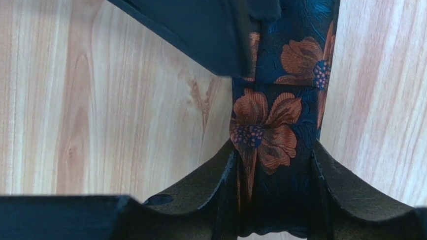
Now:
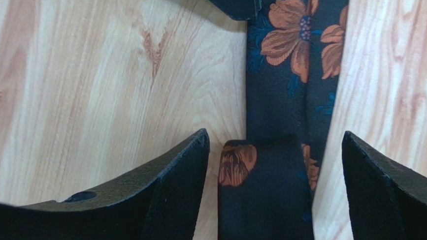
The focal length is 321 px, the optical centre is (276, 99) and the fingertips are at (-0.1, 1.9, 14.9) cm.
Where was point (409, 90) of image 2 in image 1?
out of view
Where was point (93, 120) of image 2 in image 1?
[152, 171]
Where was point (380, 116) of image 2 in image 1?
out of view
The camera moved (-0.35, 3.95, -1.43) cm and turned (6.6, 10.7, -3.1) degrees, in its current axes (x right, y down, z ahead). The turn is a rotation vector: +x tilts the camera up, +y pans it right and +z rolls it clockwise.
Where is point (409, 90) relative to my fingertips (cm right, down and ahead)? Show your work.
Match in image 1: out of view, so can't triangulate
Depth by eye ≈ 18.0 cm
Right of the camera = (x - centre x) * depth / focal length = (409 - 276) * 18.0 / 321 = 7.5 cm
Down from the camera = (y - centre y) * depth / focal length = (90 - 99) * 18.0 / 321 = -0.5 cm
From the fingertips = (right, down, depth) - fingertips = (7.5, -0.5, 18.0) - (-0.1, 1.9, 14.9) = (7.6, -2.4, 3.1) cm
Between the fingers? no
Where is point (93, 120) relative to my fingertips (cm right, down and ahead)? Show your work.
Match in image 1: (152, 171)
Lens distortion: small
Without the rotation = (152, 171) rotated by (-6.6, -10.7, 3.1) degrees = (65, 211)
Shift in y = 211 - 120 = 91 px
Pixels from centre = 211 - 99 = 112 px
Depth = (focal length * move down - pixels from centre * move ahead) / shift = (321 * 3.95 - 112 * (-1.43)) / 91 = (1267.95 - (-160.16)) / 91 = 1428.11 / 91 = 15.7 cm
Right of the camera = (x - centre x) * depth / focal length = (93 - 276) * 15.7 / 321 = -9.0 cm
Down from the camera = (y - centre y) * depth / focal length = (120 - 99) * 15.7 / 321 = 1.0 cm
From the fingertips = (right, down, depth) - fingertips = (-9.0, 1.0, 15.7) - (-0.1, 1.9, 14.9) = (-8.9, -0.9, 0.8) cm
Between the fingers? no
